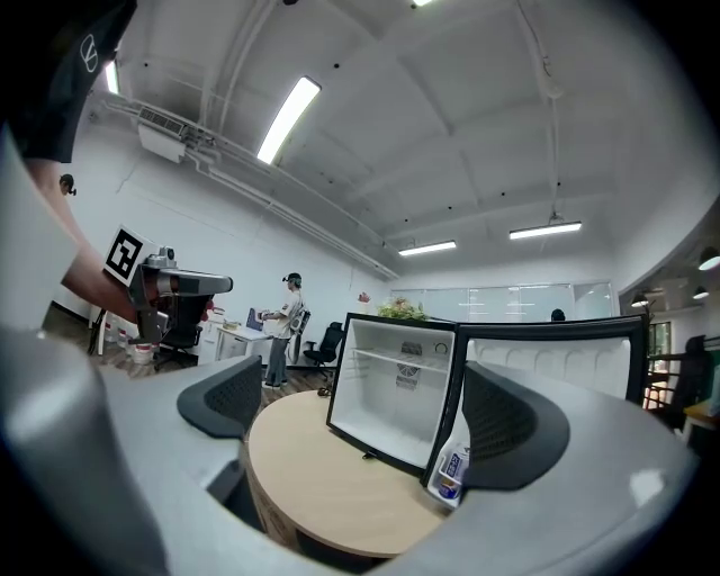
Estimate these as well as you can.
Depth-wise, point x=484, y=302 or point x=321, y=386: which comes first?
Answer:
point x=321, y=386
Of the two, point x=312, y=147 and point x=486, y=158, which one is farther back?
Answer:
point x=312, y=147
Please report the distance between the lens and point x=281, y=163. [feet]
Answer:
9.5 feet
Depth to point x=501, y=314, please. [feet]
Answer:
10.9 feet
